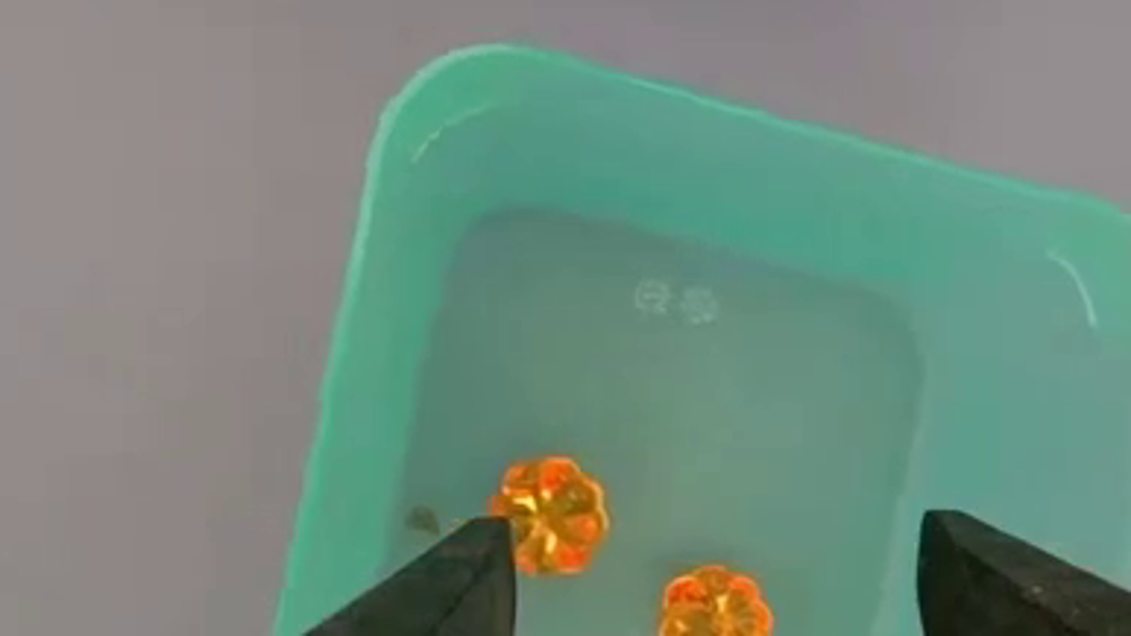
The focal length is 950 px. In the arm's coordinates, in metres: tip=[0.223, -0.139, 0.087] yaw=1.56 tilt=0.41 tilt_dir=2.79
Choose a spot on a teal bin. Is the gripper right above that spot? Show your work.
Teal bin: at (566, 209)
Where the gripper would land: (611, 516)
Error right in the image ≈ -0.011 m
Error up in the image ≈ 0.063 m
Image right, in the arm's axes = (cos(yaw), sin(yaw)) = (cos(1.56), sin(1.56)) = (0.011, 1.000)
Image up, in the arm's axes = (-sin(yaw), cos(yaw)) = (-1.000, 0.011)
Move = error right × image right + error up × image up = -0.011 × (0.011, 1.000) + 0.063 × (-1.000, 0.011) = (-0.063, -0.010) m
Goal = tip + move = (0.223, -0.139) + (-0.063, -0.010) = (0.160, -0.149) m
Distance to move = √((-0.063)² + (-0.010)²) = 0.064 m
Lined up (within 0.02 m)? 0.064 ≥ 0.02, so no
